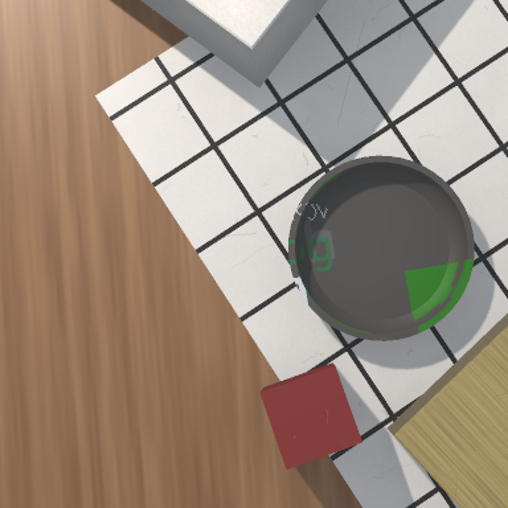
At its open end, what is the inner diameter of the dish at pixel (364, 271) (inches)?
2.1 inches
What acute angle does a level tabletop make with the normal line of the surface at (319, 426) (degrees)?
90°
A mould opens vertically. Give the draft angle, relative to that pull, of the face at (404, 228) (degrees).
90°
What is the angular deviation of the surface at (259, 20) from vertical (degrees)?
90°
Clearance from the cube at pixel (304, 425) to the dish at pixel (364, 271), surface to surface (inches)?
0.4 inches
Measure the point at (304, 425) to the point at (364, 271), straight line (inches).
2.1 inches
